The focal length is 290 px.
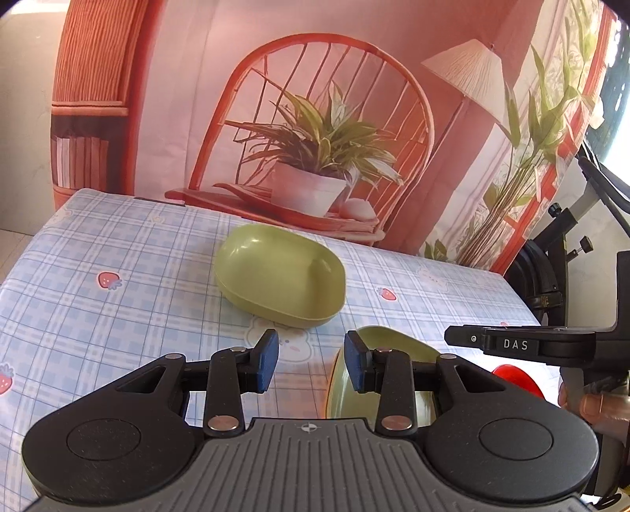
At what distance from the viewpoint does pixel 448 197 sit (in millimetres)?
607

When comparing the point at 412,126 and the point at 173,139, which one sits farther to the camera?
the point at 412,126

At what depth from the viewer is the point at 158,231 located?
13.64 inches

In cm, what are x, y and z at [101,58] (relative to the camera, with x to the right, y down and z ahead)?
(-33.2, -33.0, 29.0)

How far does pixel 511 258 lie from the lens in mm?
779

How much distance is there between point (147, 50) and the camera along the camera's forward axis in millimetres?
309

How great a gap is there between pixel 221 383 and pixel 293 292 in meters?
0.27

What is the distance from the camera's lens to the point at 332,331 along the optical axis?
320 millimetres

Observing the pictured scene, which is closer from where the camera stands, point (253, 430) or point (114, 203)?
point (253, 430)

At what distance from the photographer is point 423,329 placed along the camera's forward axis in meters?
0.37

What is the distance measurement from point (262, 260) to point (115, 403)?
0.31 m

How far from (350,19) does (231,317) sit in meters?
0.46

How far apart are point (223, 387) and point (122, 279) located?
0.26 meters

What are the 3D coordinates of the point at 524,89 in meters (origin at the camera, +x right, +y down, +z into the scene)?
(0.473, -0.387, 0.429)

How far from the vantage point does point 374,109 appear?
45.0cm

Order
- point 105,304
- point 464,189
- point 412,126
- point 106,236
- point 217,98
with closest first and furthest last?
1. point 105,304
2. point 106,236
3. point 217,98
4. point 412,126
5. point 464,189

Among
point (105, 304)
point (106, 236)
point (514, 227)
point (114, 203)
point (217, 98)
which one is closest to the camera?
point (105, 304)

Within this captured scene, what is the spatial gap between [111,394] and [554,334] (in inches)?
8.62

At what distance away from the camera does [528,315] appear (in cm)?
52.6

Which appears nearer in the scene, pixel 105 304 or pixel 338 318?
pixel 105 304

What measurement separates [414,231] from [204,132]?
1.648 feet

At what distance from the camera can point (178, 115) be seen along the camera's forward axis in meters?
0.40

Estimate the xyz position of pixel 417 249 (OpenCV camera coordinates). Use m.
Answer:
(0.268, -0.041, 0.701)
